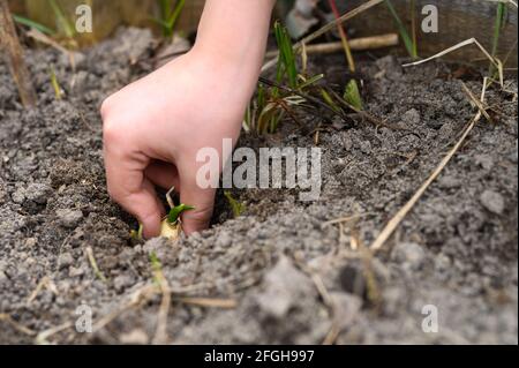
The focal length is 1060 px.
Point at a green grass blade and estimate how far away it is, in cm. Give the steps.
Location: (286, 55)
Edges: (278, 22), (293, 88)
Size in pixels = √((293 − 278)² + (88 − 22)²) = 68 px
True size ≈ 4.7 cm
Distance = focal length × true size / size in pixels = 1060 × 4.7 / 68 = 73.3 cm
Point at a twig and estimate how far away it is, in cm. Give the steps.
Location: (427, 184)
Edges: (374, 250), (484, 80)
Size in pixels = √((484 − 374)² + (250 − 80)²) = 202 px
True size ≈ 11.6 cm
Distance = focal length × true size / size in pixels = 1060 × 11.6 / 202 = 60.9 cm
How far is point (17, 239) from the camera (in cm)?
67.3
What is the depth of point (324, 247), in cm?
59.9
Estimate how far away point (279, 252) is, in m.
0.60
